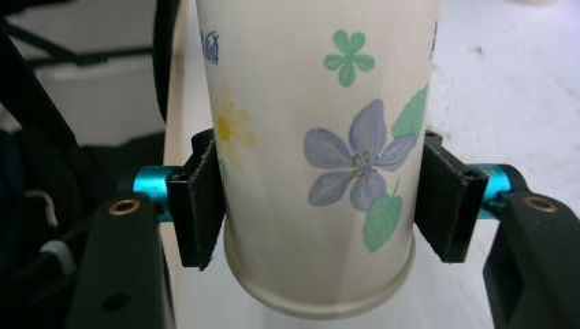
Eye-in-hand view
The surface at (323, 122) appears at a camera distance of 0.065 metres.
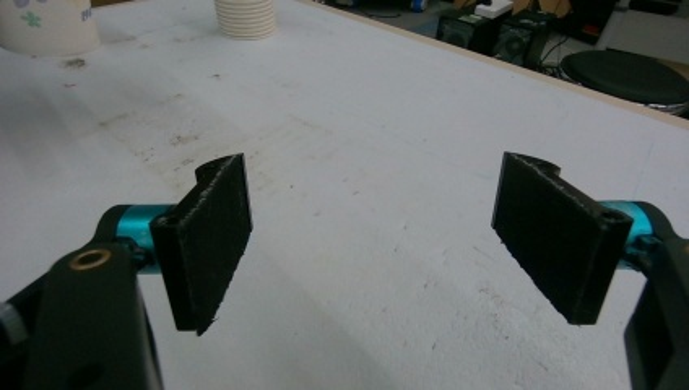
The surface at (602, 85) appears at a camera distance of 0.884 metres.
